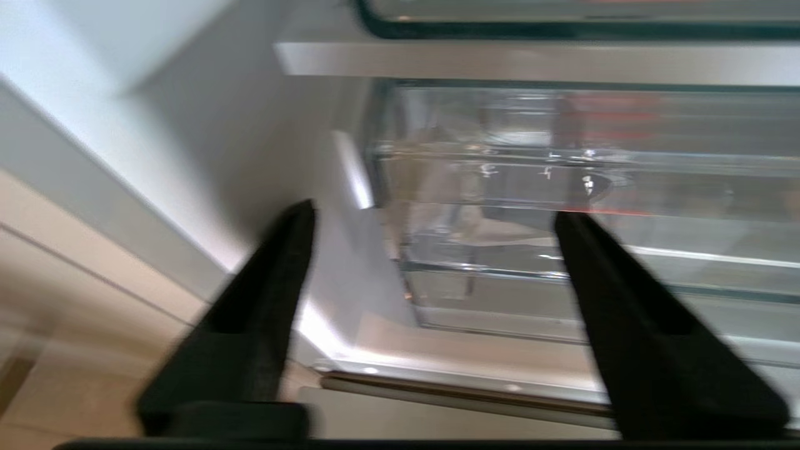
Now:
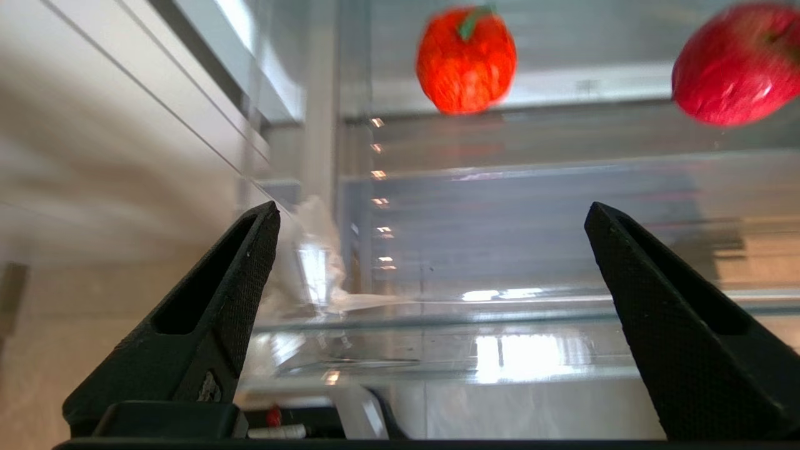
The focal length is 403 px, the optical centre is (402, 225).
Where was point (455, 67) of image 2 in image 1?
out of view
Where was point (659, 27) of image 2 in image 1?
out of view
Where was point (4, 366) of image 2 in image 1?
out of view
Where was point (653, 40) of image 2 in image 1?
out of view
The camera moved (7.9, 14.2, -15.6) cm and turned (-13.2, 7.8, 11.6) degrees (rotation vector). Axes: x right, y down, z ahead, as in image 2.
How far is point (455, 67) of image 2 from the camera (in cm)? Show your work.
Match in image 1: out of view, so can't triangulate
Estimated depth ~ 30.5 cm
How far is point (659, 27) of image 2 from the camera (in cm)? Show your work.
Match in image 1: out of view, so can't triangulate
Estimated depth ~ 34.9 cm
